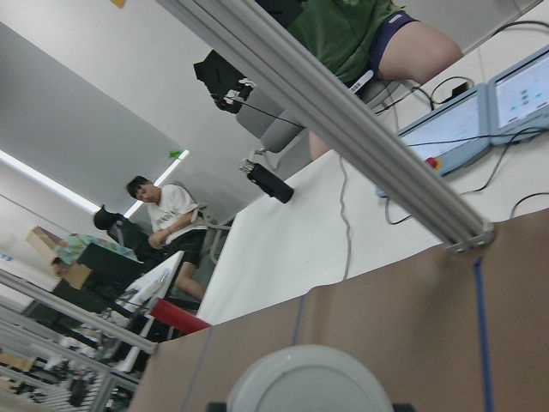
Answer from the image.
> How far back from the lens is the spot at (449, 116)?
0.956 meters, roughly.
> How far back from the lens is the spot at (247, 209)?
1.798 meters, roughly.
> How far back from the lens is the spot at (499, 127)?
0.810 meters, roughly.
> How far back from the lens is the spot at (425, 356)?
0.559 meters, roughly.
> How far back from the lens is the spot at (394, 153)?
0.498 meters, roughly.
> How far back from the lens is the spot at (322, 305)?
0.801 meters, roughly.
